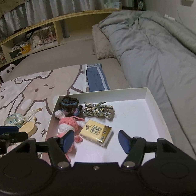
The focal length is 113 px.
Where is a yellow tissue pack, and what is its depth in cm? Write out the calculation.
Pixel: (96, 132)
Endpoints: (83, 127), (109, 138)
Apparent size = √((109 − 83)² + (138 − 127)²) = 28 px
Real size ≈ 7.8 cm
Depth = focal length × real size ÷ apparent size = 113 × 7.8 ÷ 28 = 31.5 cm
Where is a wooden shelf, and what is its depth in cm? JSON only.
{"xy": [19, 43], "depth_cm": 101.1}
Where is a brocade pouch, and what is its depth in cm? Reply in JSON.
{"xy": [14, 120], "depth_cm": 33.1}
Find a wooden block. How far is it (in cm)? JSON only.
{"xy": [28, 129], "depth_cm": 33.3}
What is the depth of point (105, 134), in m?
0.285
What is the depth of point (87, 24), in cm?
104.7
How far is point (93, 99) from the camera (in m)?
0.391
